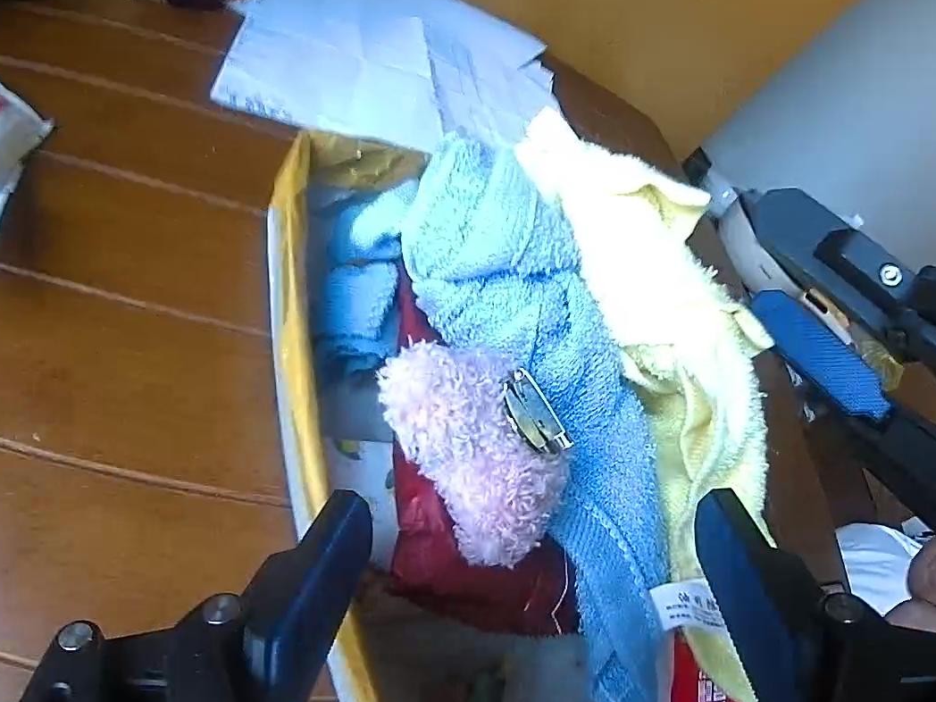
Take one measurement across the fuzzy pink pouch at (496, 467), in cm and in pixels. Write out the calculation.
Real span ≈ 5.5 cm
Opposite edges: (427, 346), (539, 540)
Span in the image = √((539 − 427)² + (540 − 346)²) = 224 px
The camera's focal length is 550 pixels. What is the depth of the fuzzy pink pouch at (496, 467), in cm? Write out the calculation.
Distance = focal length × real span ÷ span in the image = 550 × 5.5 ÷ 224 = 13.5 cm
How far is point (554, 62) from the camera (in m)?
0.564
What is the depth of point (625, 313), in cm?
17.5
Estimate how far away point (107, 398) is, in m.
0.138
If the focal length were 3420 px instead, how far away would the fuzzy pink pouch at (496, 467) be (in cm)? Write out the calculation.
Distance = focal length × real span ÷ span in the image = 3420 × 5.5 ÷ 224 = 84.0 cm
